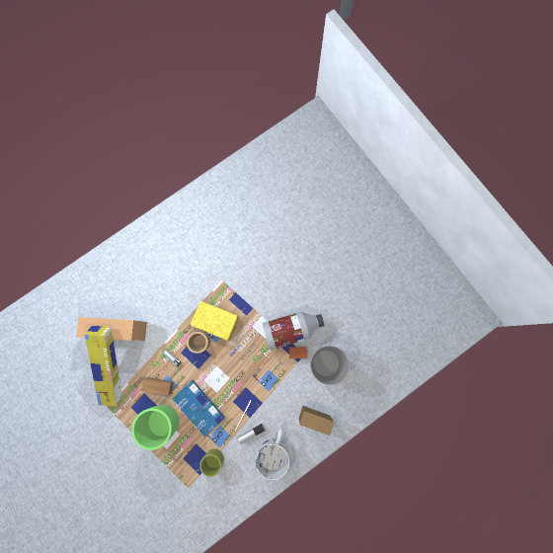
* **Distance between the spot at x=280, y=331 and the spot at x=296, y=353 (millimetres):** 81
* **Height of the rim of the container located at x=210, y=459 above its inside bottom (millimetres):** 52
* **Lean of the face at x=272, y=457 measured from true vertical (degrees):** 90
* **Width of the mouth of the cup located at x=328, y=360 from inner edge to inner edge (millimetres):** 84
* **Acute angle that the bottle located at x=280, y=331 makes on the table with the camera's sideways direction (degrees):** 16
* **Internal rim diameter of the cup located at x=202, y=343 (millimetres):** 42
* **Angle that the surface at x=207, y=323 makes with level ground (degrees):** 0
